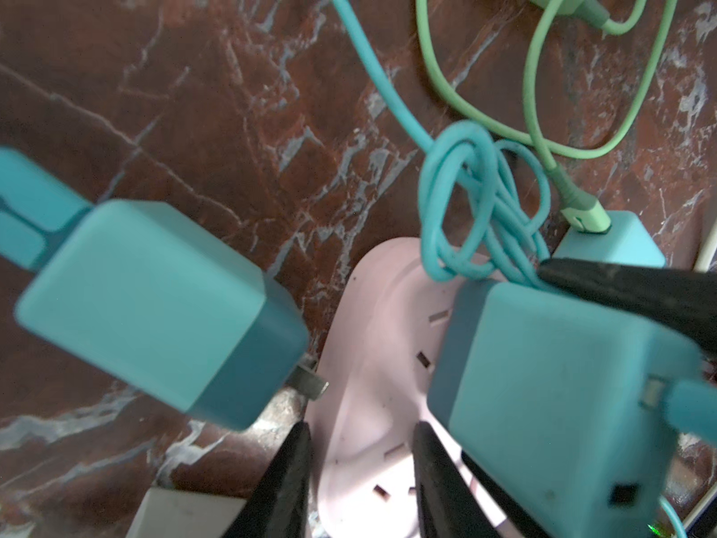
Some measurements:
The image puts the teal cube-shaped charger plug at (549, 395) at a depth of 2.2 inches.
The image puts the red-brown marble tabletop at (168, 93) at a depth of 3.2 inches.
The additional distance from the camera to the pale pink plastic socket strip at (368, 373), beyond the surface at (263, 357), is 0.9 inches.
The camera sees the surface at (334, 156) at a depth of 4.0 inches.
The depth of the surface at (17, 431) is 3.3 inches.
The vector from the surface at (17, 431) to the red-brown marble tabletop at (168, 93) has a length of 3.8 inches.
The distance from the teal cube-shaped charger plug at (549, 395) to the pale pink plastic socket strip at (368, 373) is 1.8 inches.
